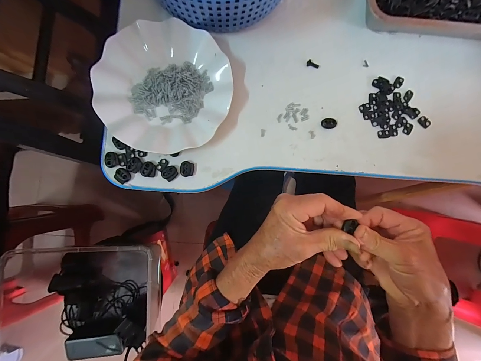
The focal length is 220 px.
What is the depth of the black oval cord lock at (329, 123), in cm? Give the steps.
Edge pixels: (320, 123), (337, 123)
Real size ≈ 2.4 cm
Size in pixels = 337 − 320 = 17 px
Distance = focal length × real size ÷ size in pixels = 220 × 2.4 ÷ 17 = 31.1 cm
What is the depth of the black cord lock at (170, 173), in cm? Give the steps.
Edge pixels: (164, 178), (175, 167)
Real size ≈ 2.3 cm
Size in pixels = √((175 − 164)² + (178 − 167)²) = 16 px
Distance = focal length × real size ÷ size in pixels = 220 × 2.3 ÷ 16 = 31.6 cm
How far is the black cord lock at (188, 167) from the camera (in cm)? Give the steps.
Edge pixels: (187, 160), (187, 177)
Real size ≈ 2.2 cm
Size in pixels = 177 − 160 = 17 px
Distance = focal length × real size ÷ size in pixels = 220 × 2.2 ÷ 17 = 28.5 cm
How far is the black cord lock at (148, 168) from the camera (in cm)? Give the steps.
Edge pixels: (140, 169), (156, 169)
Real size ≈ 2.2 cm
Size in pixels = 156 − 140 = 16 px
Distance = focal length × real size ÷ size in pixels = 220 × 2.2 ÷ 16 = 30.3 cm
